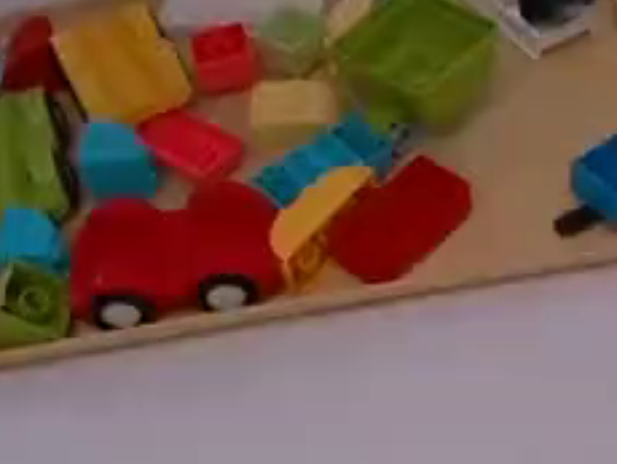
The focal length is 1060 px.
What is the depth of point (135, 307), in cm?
46.6
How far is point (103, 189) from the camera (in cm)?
52.5
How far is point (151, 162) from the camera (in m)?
0.526
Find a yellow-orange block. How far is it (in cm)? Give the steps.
Location: (124, 65)
Edge pixels: (70, 84), (173, 45)
Size in pixels = √((173 − 70)² + (84 − 45)²) = 110 px
True size ≈ 5.9 cm
Distance from the camera = focal length × true size / size in pixels = 1060 × 5.9 / 110 = 56.9 cm
